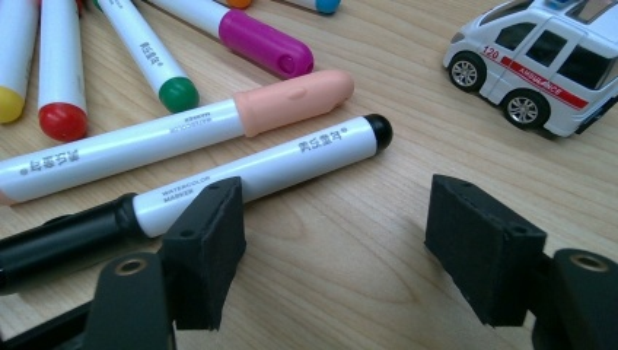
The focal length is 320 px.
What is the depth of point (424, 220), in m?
0.109
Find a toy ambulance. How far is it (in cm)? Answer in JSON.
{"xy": [542, 61], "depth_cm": 11.1}
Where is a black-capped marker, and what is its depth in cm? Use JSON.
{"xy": [277, 171], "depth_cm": 10.5}
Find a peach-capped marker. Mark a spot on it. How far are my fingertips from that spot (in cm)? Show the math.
Where the fingertips would meet: pixel (333, 193), depth ≈ 11.2 cm
Peach-capped marker: pixel (292, 98), depth ≈ 12.0 cm
Ahead = object depth - fingertip depth = 12.0 - 11.2 = 0.8 cm
Right of the fingertips ≈ -1.5 cm
Down from the fingertips ≈ -3.6 cm
Total distance = √(ahead² + right² + down²) = √(0.8² + (-1.5)² + (-3.6)²) = 4.0 cm
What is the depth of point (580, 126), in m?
0.118
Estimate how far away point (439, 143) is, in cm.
12.5
